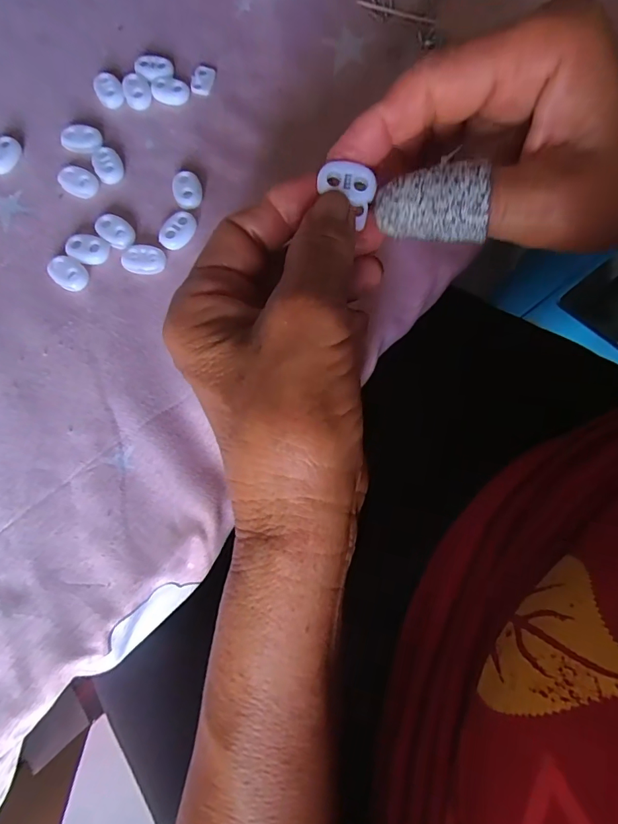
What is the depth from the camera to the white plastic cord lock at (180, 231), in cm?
23.8
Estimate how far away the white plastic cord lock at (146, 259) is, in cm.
23.3
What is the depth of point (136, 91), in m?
0.257
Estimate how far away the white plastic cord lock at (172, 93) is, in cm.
25.9
